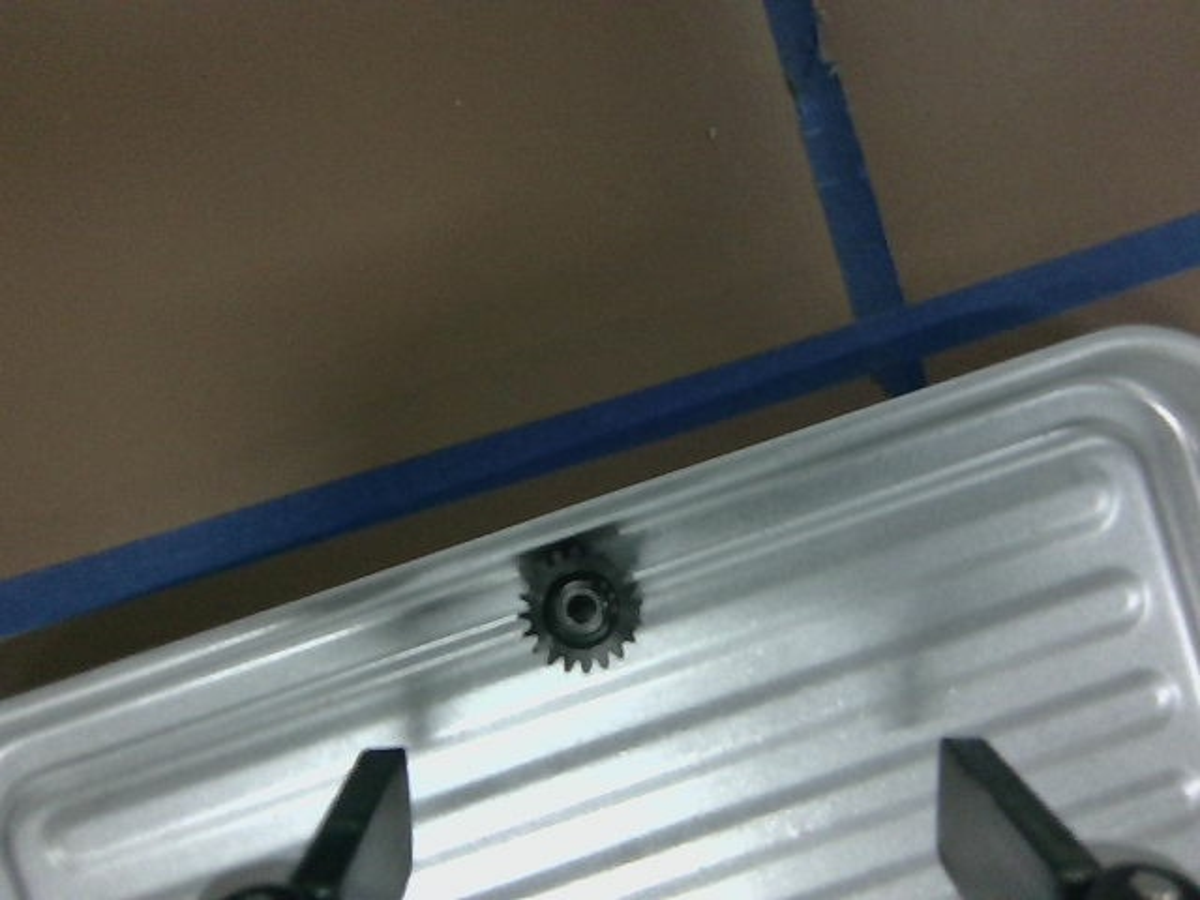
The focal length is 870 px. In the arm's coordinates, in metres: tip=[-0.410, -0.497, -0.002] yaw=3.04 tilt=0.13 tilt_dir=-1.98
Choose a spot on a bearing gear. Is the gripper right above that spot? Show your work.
Bearing gear: at (585, 604)
Going straight down, the gripper lands at: (668, 765)
Offset right in the image ≈ -0.015 m
Offset up in the image ≈ 0.031 m
Image right, in the arm's axes = (cos(yaw), sin(yaw)) = (cos(3.04), sin(3.04)) = (-0.995, 0.101)
Image up, in the arm's axes = (-sin(yaw), cos(yaw)) = (-0.101, -0.995)
Move = offset right × image right + offset up × image up = -0.015 × (-0.995, 0.101) + 0.031 × (-0.101, -0.995) = (0.012, -0.032) m
Target = tip + move = (-0.410, -0.497) + (0.012, -0.032) = (-0.398, -0.529) m
Length of the move = √(0.012² + (-0.032)²) = 0.034 m
Lined up (within 0.02 m)? 0.034 ≥ 0.02, so no
